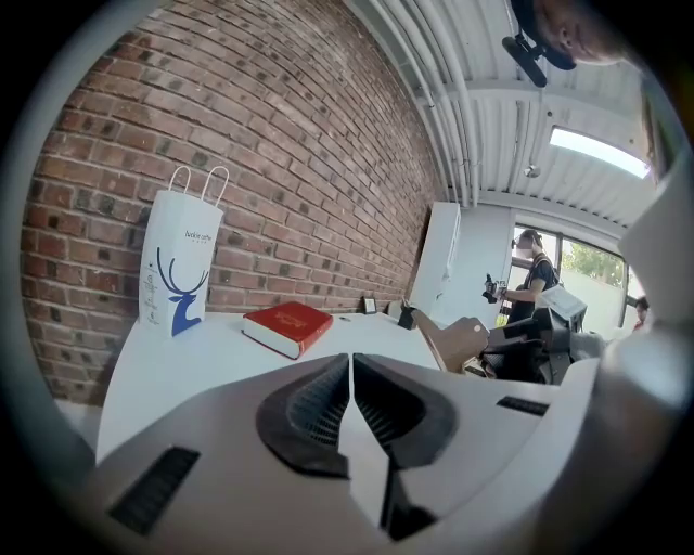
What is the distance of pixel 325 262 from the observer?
707 mm

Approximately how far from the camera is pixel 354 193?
2.387 ft

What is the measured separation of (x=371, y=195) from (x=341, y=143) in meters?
0.315

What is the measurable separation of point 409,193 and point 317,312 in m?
1.147

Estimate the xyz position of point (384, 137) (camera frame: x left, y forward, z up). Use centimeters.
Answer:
(-21.8, 78.5, 82.4)

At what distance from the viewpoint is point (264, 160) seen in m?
0.407

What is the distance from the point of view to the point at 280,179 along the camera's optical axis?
0.464 m

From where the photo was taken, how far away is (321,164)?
0.558m

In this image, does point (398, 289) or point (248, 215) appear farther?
point (398, 289)

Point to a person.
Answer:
(532, 270)

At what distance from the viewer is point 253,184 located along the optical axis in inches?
16.09

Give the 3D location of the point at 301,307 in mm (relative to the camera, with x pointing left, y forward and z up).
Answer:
(166, 578, -114)

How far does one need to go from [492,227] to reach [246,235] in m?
3.161

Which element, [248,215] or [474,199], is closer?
[248,215]

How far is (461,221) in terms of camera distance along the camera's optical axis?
2355 mm

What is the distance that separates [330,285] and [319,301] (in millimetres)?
91

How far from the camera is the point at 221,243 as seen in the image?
389 millimetres

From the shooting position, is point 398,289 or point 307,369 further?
point 398,289
